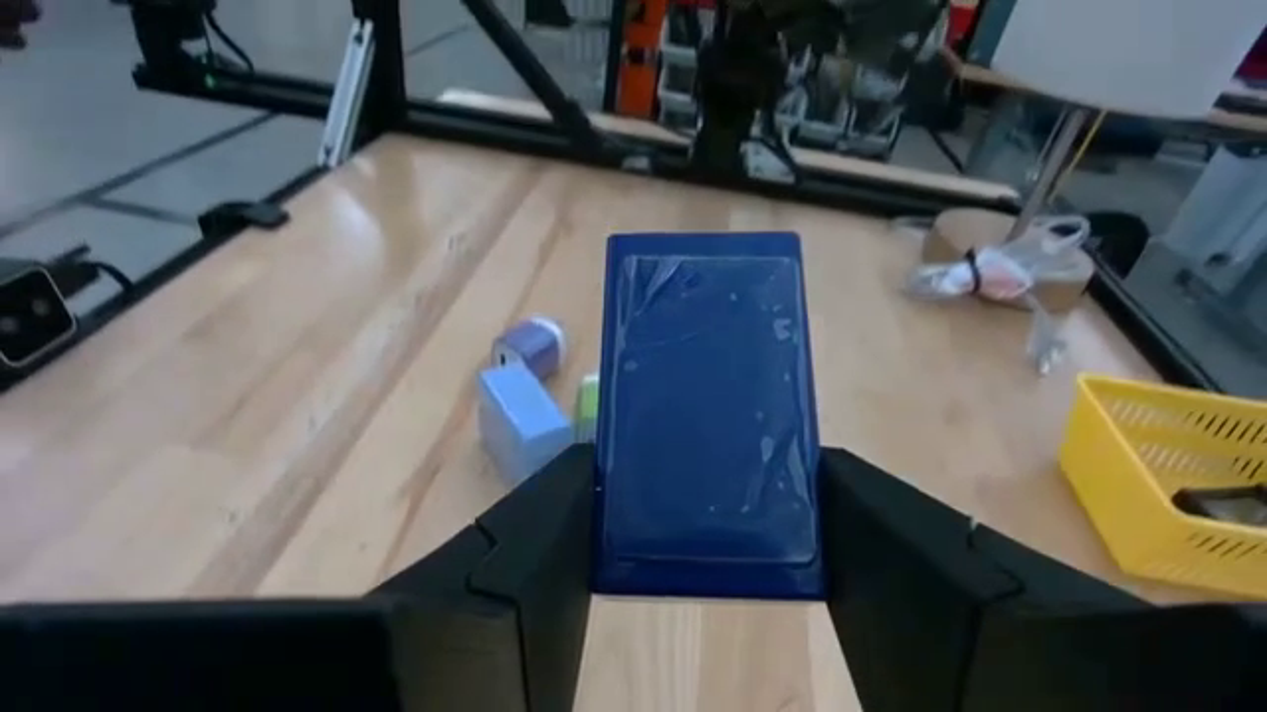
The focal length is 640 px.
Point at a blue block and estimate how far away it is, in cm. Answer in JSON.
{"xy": [705, 495], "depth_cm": 9.7}
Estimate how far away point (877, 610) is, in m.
0.078
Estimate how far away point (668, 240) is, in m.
0.116
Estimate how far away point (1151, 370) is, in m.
0.498
